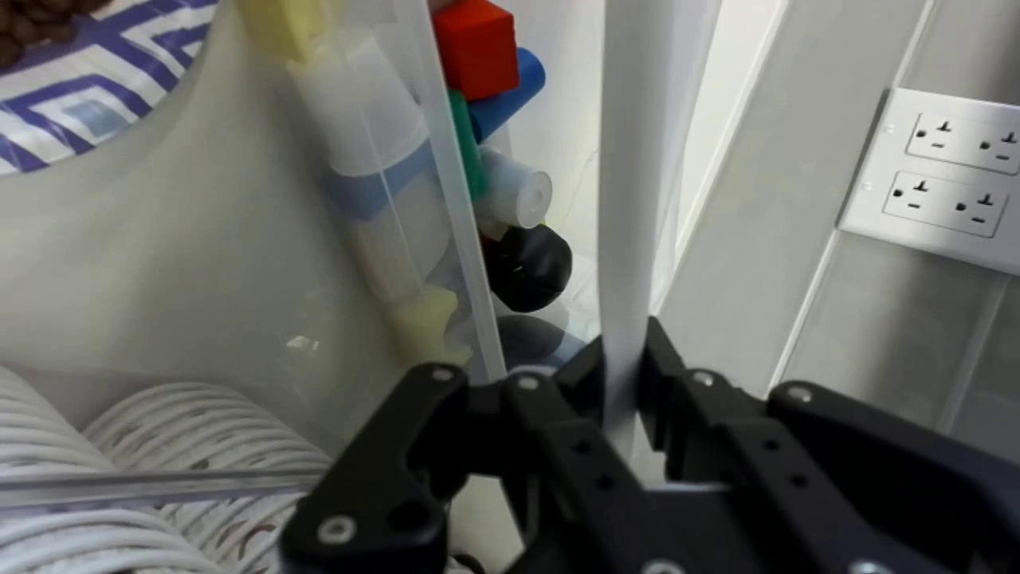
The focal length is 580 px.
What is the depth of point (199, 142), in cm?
22.1
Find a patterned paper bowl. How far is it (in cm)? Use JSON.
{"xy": [83, 86], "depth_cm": 16.0}
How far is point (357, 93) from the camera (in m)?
0.22
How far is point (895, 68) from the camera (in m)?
0.42
